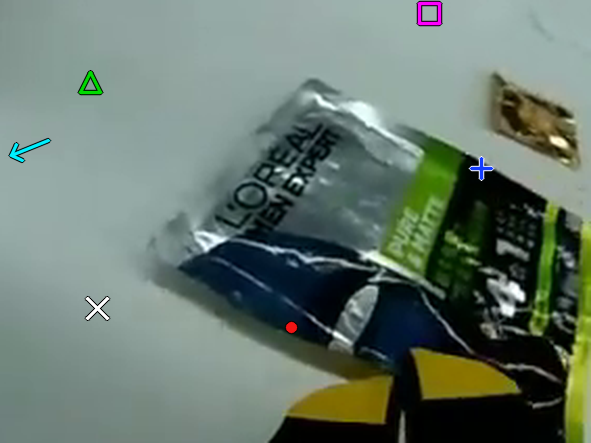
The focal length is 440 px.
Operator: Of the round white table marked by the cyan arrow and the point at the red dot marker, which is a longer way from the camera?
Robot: Between the round white table marked by the cyan arrow and the point at the red dot marker, the more distant from the lens is the round white table marked by the cyan arrow.
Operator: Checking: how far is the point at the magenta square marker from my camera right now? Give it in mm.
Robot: The scene depth at the point at the magenta square marker is 298mm.
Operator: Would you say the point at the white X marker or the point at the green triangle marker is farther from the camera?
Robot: Of the two, the point at the white X marker and the point at the green triangle marker, the farther is the point at the green triangle marker.
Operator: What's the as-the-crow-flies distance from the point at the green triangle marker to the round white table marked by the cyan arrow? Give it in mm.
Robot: The actual distance between the point at the green triangle marker and the round white table marked by the cyan arrow is close to 54mm.
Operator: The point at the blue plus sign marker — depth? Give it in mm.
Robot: The depth of the point at the blue plus sign marker is 189mm.
